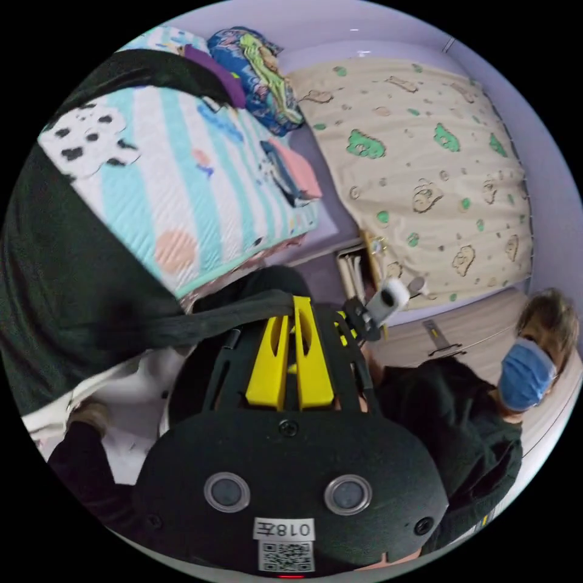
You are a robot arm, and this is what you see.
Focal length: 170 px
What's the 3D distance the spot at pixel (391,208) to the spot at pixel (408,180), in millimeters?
About 286 mm apart.
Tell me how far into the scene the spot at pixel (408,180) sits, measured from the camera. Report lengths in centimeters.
Looks like 96.8 cm.
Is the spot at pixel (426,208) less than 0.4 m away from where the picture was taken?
No.
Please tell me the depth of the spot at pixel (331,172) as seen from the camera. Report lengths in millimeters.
1120 mm or so.
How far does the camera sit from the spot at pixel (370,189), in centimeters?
It's about 111.0 cm away.
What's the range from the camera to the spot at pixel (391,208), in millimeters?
1147 mm.
